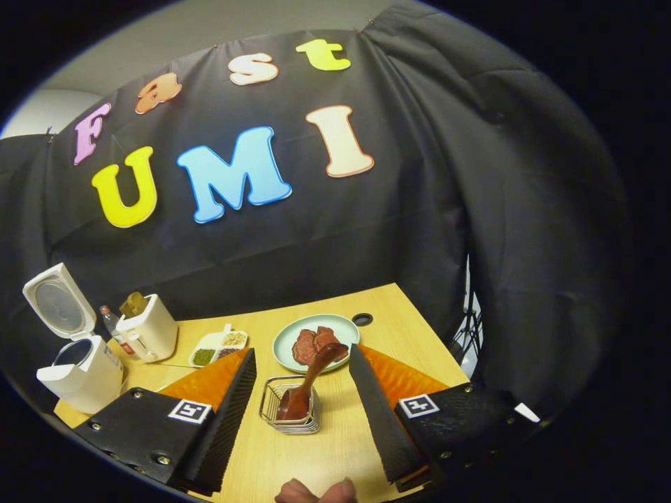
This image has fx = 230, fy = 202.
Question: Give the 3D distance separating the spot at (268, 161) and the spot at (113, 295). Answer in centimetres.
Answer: ~92.3 cm

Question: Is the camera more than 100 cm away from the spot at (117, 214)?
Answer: no

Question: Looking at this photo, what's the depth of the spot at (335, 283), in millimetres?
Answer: ~785 mm

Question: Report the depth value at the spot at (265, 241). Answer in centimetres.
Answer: ~71.0 cm

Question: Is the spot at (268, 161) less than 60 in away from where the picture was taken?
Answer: yes

